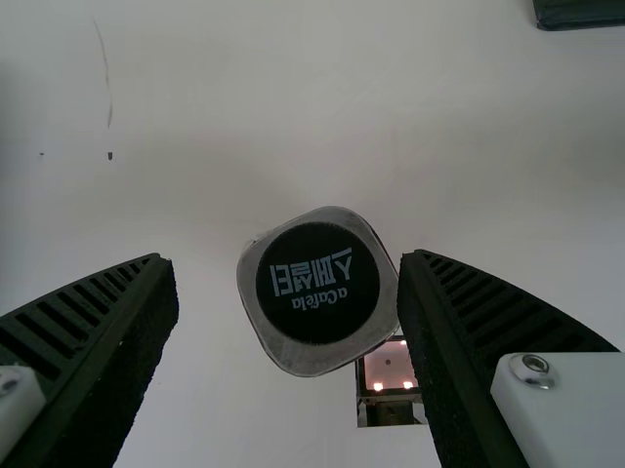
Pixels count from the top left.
1. Of point (365,399) and the bottle @ (316,283), which has the smaller depth? Reply in plain English.
When point (365,399) and the bottle @ (316,283) are compared by distance to the camera, the closer is the bottle @ (316,283).
2. is point (178,150) nearer to camera compared to point (332,423)
Answer yes or no.
No
3. is point (554,237) further away than 6.7 inches from cam
Answer yes or no.
Yes
